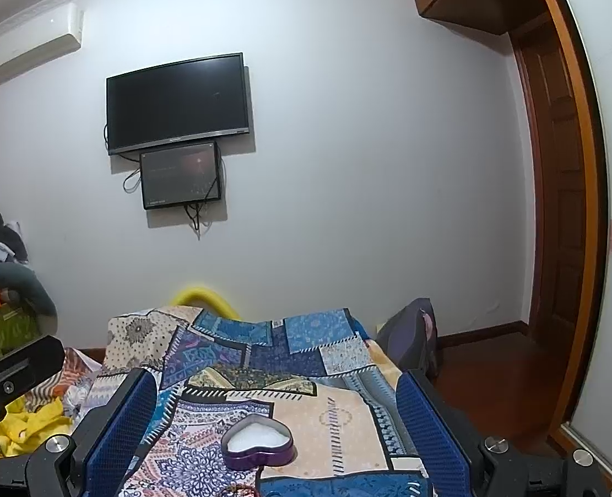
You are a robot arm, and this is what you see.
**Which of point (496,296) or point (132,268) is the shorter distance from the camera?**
point (132,268)

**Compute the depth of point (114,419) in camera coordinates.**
0.3 feet

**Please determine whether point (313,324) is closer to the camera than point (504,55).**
yes

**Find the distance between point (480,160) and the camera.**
6.0 feet

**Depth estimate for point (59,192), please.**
5.0 feet

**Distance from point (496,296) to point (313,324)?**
5.1 feet

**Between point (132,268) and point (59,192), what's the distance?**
2.1 feet

